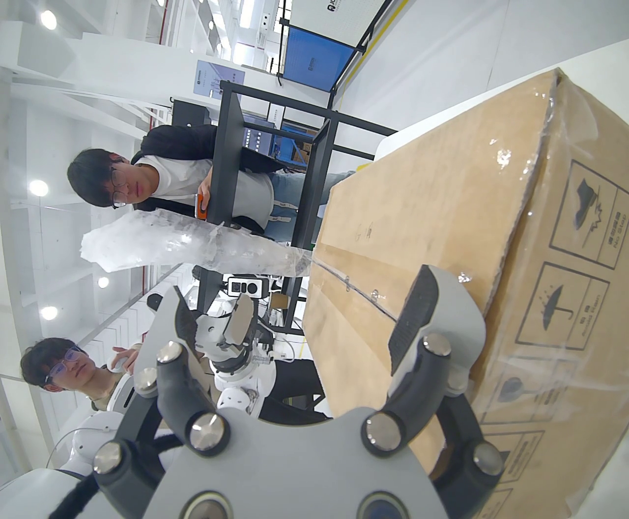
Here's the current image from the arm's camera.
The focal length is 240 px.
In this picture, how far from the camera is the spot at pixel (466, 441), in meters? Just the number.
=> 0.065
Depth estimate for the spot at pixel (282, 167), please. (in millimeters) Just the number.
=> 1097
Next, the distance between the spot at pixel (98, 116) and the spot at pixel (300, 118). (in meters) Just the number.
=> 3.190
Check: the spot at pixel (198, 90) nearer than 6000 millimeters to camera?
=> Yes
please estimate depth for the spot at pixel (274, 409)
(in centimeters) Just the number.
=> 90.7
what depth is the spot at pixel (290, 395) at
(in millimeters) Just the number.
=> 987
